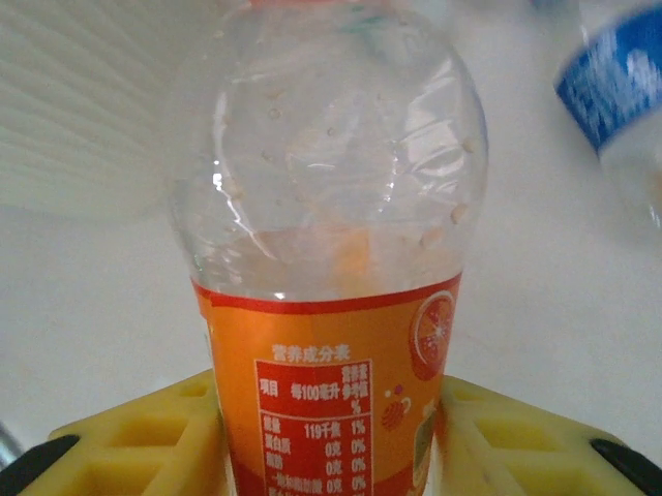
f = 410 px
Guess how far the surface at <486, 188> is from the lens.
9.2 inches
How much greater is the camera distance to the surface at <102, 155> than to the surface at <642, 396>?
1.8 inches
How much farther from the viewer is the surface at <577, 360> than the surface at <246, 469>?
5.4 inches
